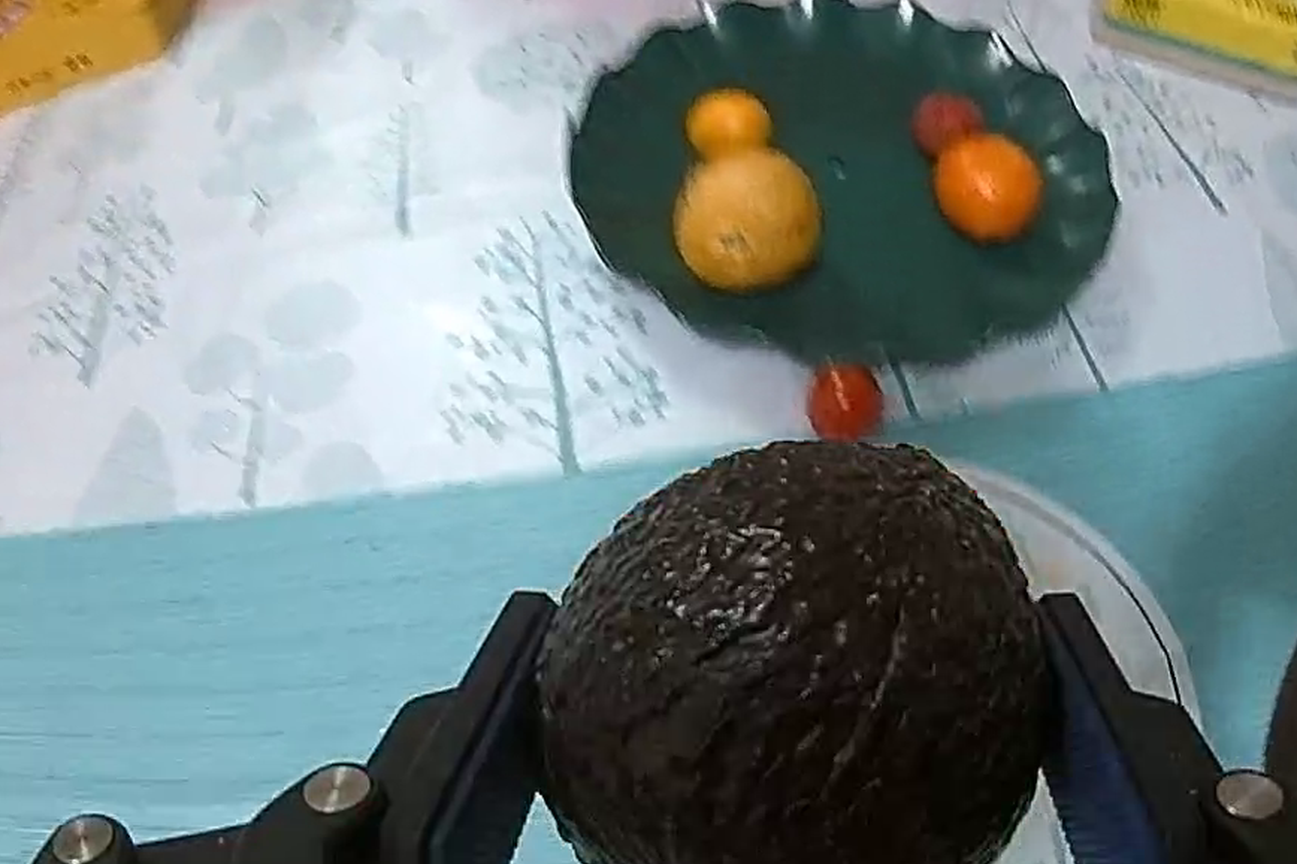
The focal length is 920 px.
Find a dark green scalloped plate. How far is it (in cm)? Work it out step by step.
Pixel: (898, 287)
Edges: (571, 151), (1116, 209)
Span in the image = sqrt((1116 - 571)^2 + (209 - 151)^2) = 548 px
Physical span: about 23.8 cm
Distance from the camera = focal length * physical span / span in the image = 920 * 23.8 / 548 = 40.0 cm
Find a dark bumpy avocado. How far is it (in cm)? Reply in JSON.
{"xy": [789, 677], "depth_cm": 8.0}
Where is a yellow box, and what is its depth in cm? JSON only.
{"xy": [100, 17], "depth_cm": 42.9}
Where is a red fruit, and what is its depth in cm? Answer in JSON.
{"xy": [847, 401], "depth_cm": 31.8}
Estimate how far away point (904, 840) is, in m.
0.080
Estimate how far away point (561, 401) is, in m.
0.337
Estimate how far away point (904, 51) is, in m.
0.452
